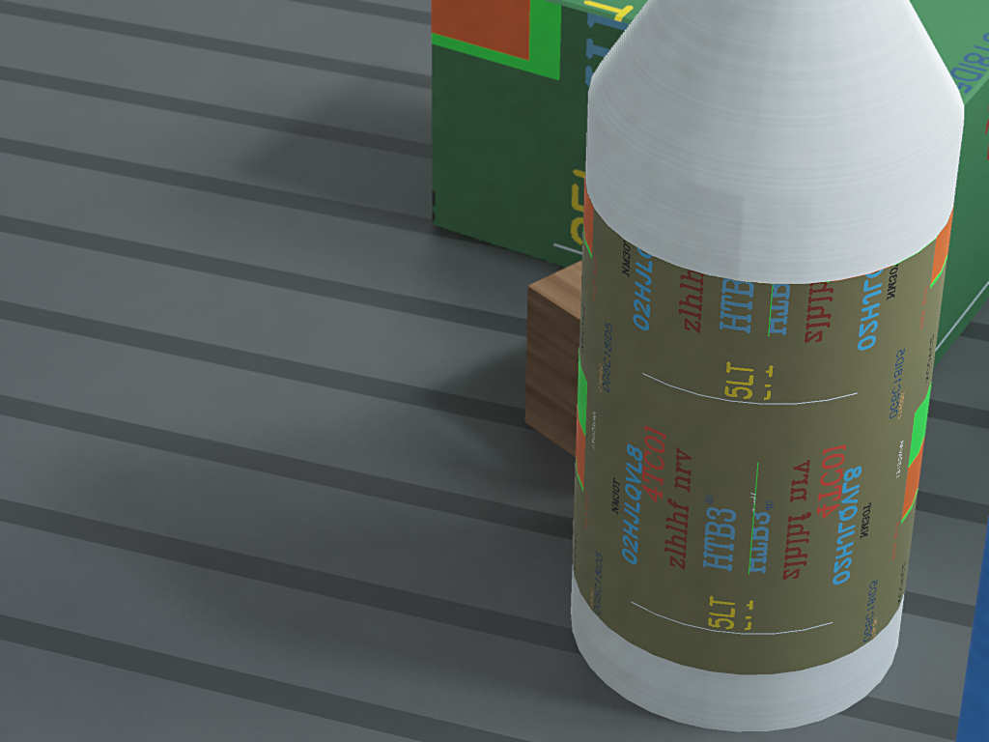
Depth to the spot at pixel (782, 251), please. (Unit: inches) Its depth is about 18.4 inches.
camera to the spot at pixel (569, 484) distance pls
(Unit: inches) I'd estimate 23.5 inches.
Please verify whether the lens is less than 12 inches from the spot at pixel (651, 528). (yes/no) no
